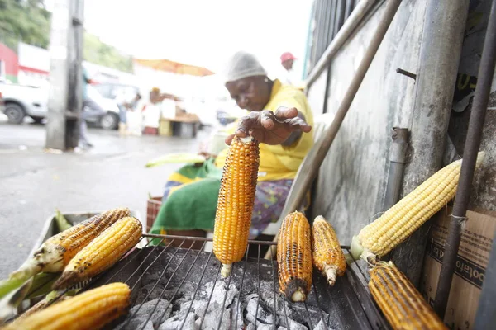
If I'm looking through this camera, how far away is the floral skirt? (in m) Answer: Around 1.40 m.
